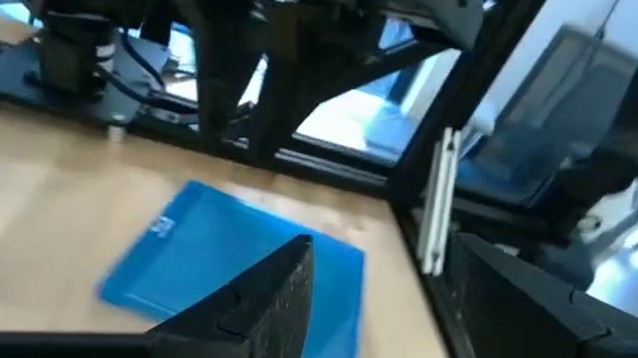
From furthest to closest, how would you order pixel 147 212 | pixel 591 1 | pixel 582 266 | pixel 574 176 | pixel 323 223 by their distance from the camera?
pixel 591 1 → pixel 582 266 → pixel 574 176 → pixel 323 223 → pixel 147 212

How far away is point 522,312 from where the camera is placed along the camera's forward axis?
0.069 metres

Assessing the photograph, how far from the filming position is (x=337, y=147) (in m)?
0.504

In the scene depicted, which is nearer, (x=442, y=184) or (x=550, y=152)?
(x=442, y=184)

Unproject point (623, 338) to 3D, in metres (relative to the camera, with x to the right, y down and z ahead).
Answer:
(0.041, 0.022, 0.054)

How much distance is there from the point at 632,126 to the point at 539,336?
51.6 cm

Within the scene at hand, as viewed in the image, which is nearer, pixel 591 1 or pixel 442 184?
pixel 442 184

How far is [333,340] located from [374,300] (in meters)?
0.070

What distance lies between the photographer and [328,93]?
203mm

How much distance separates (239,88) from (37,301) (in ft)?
0.573

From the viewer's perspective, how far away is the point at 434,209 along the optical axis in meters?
0.434

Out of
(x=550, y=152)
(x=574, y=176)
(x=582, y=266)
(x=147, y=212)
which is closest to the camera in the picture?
(x=147, y=212)

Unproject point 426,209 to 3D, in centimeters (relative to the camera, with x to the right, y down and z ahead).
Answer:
(11.7, 3.3, 44.3)

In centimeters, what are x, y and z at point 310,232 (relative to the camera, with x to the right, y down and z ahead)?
(-0.7, 4.9, 37.8)

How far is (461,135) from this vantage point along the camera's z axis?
45.4 centimetres

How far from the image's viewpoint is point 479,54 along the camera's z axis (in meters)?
0.391

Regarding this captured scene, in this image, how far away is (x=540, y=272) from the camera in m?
0.078

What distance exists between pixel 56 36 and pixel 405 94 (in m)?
3.051

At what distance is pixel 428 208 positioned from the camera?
0.442 metres

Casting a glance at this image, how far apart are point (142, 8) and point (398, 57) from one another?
0.747 feet

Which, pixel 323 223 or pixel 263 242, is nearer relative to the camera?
pixel 263 242

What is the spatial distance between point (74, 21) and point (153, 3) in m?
0.066

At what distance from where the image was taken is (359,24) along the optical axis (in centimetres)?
17.5
